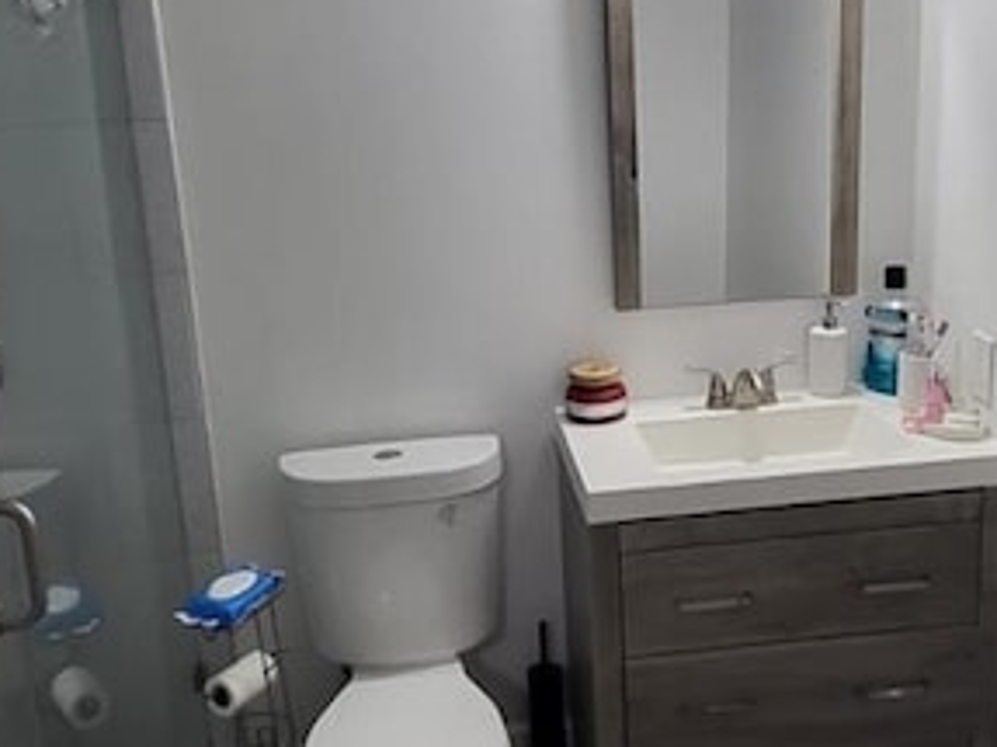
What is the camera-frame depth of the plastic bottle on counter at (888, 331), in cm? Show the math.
Edges: (890, 264), (882, 397)
Actual size across the line of sight: about 27.7 cm
Apparent size = sqrt((890 - 882)^2 + (397 - 264)^2) = 133 px
Focal length: about 1060 px
Distance = focal length * actual size / apparent size = 1060 * 27.7 / 133 = 220.8 cm
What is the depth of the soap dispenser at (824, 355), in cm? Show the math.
Edges: (827, 299), (827, 397)
Actual size across the line of sight: about 20.3 cm
Apparent size = 397 - 299 = 98 px
Distance = focal length * actual size / apparent size = 1060 * 20.3 / 98 = 219.6 cm
